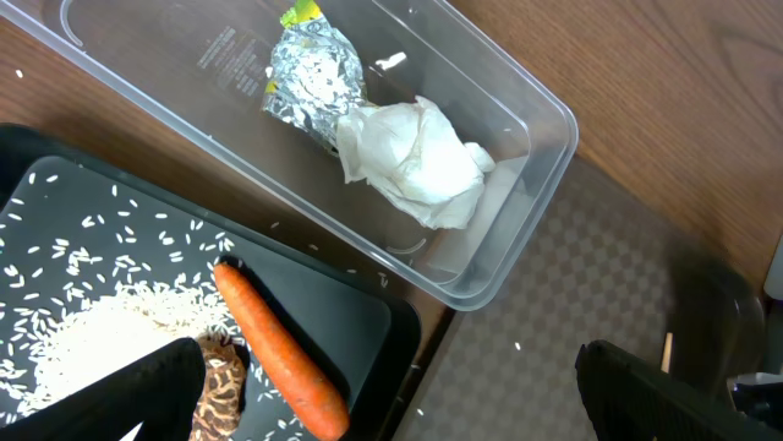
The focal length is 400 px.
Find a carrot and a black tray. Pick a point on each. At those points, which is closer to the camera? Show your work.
Carrot: at (313, 398), depth ≈ 25.2 cm
Black tray: at (355, 326), depth ≈ 28.7 cm
Depths: 25.2 < 28.7
Closer: carrot
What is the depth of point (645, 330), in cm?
35.5
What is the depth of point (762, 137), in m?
0.41
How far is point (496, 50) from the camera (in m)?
0.22
